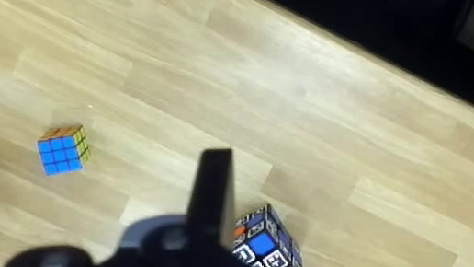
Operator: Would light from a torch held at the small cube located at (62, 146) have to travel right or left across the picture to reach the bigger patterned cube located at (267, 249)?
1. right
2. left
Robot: 1. right
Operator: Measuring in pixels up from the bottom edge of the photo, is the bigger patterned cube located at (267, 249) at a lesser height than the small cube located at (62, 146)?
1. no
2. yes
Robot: 2. yes
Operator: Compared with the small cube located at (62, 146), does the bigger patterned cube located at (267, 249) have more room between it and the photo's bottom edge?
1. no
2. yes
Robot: 1. no
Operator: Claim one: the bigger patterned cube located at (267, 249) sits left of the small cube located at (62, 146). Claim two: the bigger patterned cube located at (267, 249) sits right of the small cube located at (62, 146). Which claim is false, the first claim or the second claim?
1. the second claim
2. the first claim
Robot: 2. the first claim
